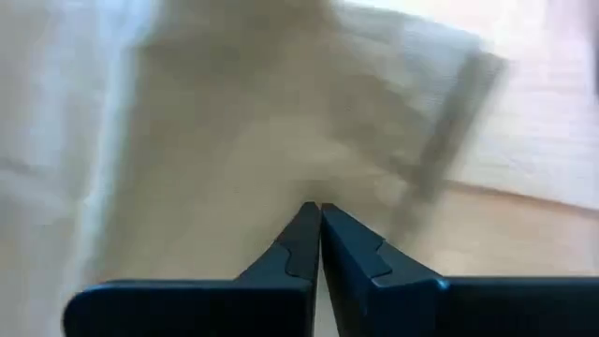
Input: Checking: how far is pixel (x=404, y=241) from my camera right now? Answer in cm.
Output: ~11.3 cm
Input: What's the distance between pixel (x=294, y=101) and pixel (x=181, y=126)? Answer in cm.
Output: ~5.2 cm
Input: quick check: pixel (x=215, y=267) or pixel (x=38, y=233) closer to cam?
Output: pixel (x=215, y=267)
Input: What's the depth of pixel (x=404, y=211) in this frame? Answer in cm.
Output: ~11.2 cm
